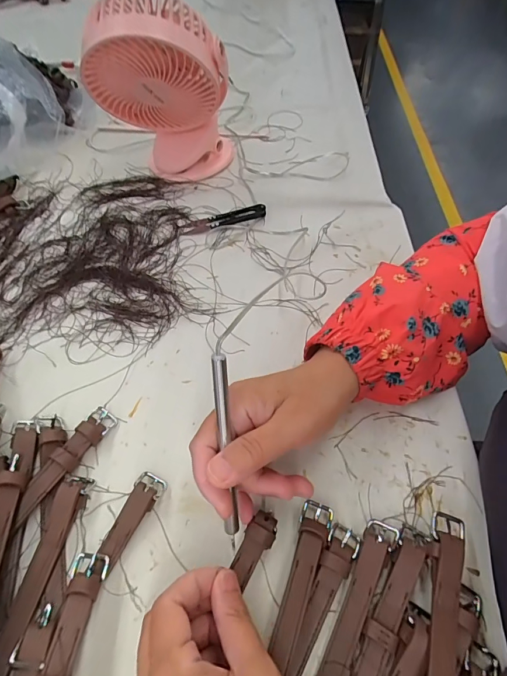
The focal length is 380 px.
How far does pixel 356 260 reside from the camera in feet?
1.38

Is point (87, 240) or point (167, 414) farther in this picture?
point (87, 240)

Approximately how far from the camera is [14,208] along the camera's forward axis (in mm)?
434

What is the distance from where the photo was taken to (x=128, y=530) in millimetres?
266

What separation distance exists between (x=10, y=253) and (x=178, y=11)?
0.951 feet

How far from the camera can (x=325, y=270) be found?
0.41m

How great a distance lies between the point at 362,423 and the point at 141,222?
12.77 inches

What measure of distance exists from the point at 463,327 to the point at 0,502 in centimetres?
36.9

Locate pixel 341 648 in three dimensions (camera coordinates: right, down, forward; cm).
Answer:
(5.5, 19.2, 23.4)

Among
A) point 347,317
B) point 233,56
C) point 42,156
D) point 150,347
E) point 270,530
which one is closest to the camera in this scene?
point 270,530

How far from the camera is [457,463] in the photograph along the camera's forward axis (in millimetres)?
298

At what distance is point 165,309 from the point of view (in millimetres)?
378

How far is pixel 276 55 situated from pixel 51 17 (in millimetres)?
466

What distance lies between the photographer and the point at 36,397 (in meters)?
0.33

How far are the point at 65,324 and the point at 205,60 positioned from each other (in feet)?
0.92

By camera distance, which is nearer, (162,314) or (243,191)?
(162,314)

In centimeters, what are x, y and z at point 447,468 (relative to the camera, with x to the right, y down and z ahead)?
(15.2, 10.2, 29.7)

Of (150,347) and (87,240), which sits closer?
(150,347)

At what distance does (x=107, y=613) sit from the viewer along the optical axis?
0.817ft

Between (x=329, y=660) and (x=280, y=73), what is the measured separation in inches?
29.25

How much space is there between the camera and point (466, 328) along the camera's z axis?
1.044 feet

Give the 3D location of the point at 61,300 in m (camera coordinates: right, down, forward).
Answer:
(-0.193, -0.037, 0.381)

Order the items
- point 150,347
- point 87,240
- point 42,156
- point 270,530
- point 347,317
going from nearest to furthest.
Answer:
point 270,530, point 347,317, point 150,347, point 87,240, point 42,156
